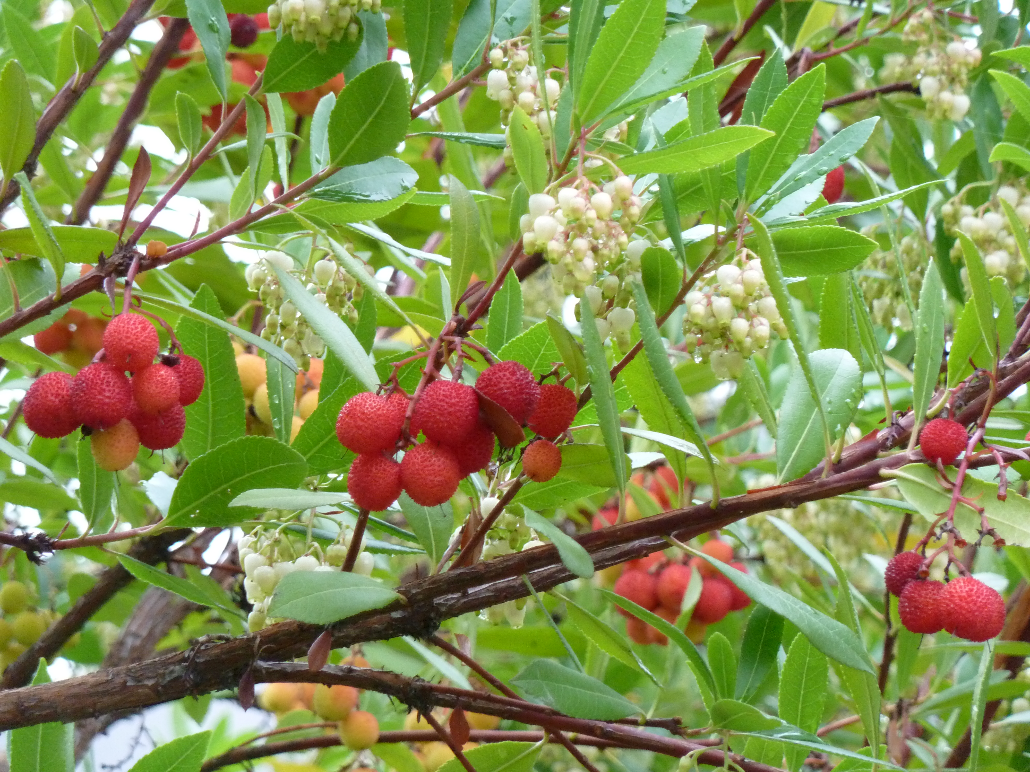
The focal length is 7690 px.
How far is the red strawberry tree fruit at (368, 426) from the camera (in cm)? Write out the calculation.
Edge pixels: (336, 422), (404, 422)
True size: about 2.1 cm
Size in pixels = 404 - 336 = 68 px
Distance from the camera = focal length * true size / size in pixels = 7690 * 2.1 / 68 = 237.5 cm
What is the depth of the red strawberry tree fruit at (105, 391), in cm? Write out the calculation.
Edge pixels: (101, 362), (102, 429)
True size: about 2.3 cm
Size in pixels = sqrt((102 - 101)^2 + (429 - 362)^2) = 67 px
Distance from the camera = focal length * true size / size in pixels = 7690 * 2.3 / 67 = 264.0 cm
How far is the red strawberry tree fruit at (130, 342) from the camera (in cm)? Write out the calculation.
Edge pixels: (130, 313), (130, 372)
True size: about 2.0 cm
Size in pixels = 372 - 313 = 59 px
Distance from the camera = focal length * true size / size in pixels = 7690 * 2.0 / 59 = 260.7 cm
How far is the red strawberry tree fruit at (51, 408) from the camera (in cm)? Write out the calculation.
Edge pixels: (51, 372), (51, 438)
True size: about 2.2 cm
Size in pixels = 438 - 372 = 66 px
Distance from the camera = focal length * true size / size in pixels = 7690 * 2.2 / 66 = 256.3 cm
